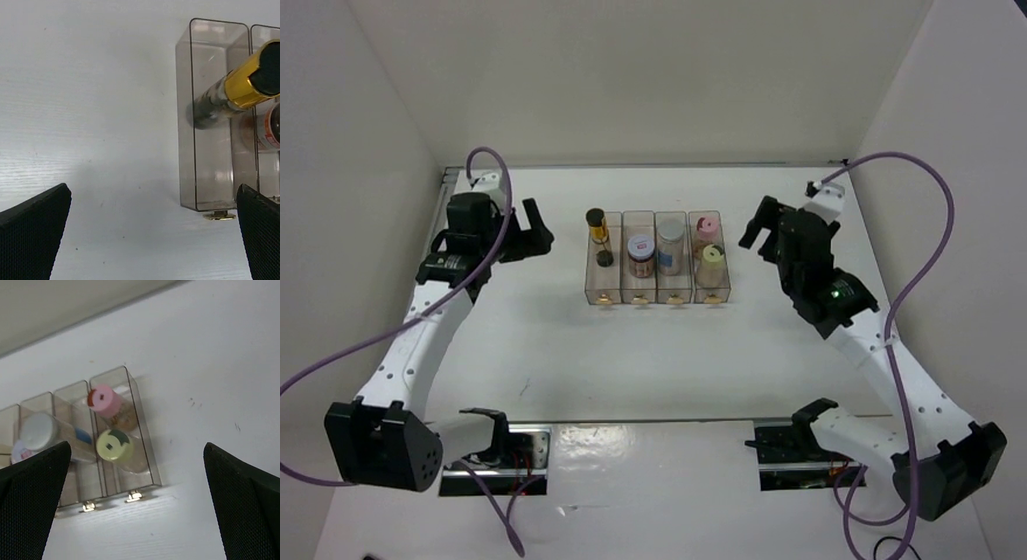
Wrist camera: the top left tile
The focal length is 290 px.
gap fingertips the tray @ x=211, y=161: 253 mm.
